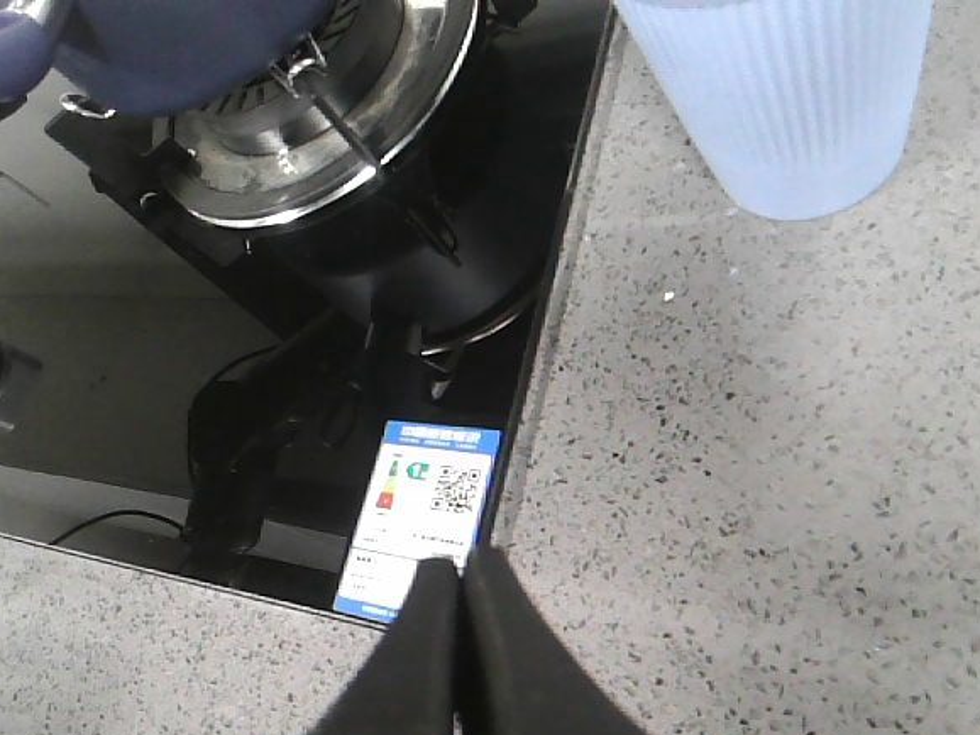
### How far does the hand need to go straight ahead to be even with the pale blue ribbed cup? Measure in cm. Digits only.
11.3

### How far should you strafe to line up with the pale blue ribbed cup? Measure in cm. Digits only. Count right as positive.
+7.9

